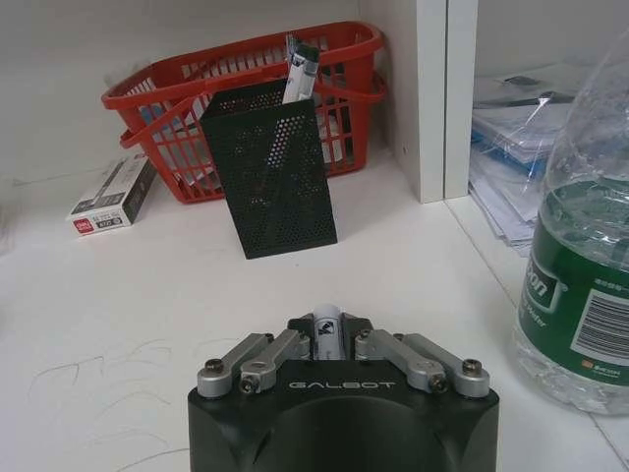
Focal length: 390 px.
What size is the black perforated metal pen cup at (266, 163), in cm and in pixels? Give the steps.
True size: about 12.9 cm
Edge pixels: (251, 85), (284, 252)
Size in the image = sqrt((284 - 251)^2 + (252 - 85)^2) = 170 px
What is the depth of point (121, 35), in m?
0.440
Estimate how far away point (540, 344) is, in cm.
15.6
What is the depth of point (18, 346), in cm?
26.6
